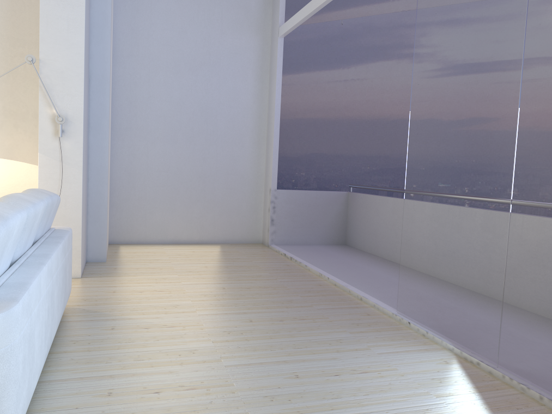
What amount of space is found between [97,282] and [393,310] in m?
2.47

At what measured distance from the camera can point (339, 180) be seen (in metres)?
9.56

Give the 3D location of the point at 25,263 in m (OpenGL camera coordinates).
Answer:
(-1.10, -0.25, -2.14)

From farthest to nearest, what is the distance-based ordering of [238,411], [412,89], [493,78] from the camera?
[412,89] > [493,78] > [238,411]

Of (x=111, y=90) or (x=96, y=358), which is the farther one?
(x=111, y=90)

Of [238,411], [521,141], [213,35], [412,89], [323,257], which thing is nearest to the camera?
[238,411]

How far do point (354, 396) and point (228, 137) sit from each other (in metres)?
4.71

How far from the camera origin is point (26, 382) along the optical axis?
171 centimetres

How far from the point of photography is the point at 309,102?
984 cm

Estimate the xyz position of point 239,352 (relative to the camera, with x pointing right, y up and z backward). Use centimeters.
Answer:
(-21, -82, -273)

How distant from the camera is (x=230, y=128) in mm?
6488

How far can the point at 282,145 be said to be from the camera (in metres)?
10.2

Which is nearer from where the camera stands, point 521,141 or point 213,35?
point 521,141

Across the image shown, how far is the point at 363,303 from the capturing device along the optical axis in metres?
3.89

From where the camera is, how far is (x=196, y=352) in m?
2.71

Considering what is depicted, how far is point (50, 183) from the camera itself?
414 cm

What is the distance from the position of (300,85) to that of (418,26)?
6.72m

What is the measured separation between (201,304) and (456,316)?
181 cm

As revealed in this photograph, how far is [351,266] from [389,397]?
9.72 ft

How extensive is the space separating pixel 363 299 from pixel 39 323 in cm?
260

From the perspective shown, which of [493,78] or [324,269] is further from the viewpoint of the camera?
[324,269]

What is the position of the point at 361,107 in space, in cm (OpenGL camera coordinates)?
(163, 191, -926)

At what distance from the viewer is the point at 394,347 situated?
9.57ft
